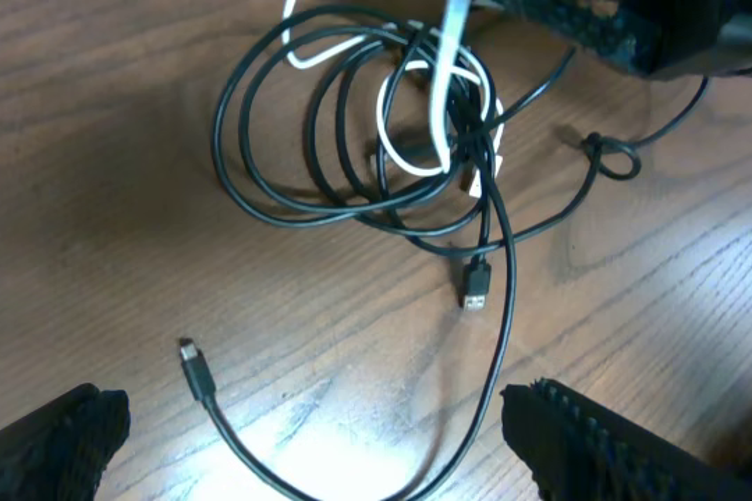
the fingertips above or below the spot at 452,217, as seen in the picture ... below
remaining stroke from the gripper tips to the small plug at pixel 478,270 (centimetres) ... 15.9
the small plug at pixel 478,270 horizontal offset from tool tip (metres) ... right 0.092
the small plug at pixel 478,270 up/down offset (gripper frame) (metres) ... down 0.053
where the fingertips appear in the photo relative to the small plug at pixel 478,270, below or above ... below
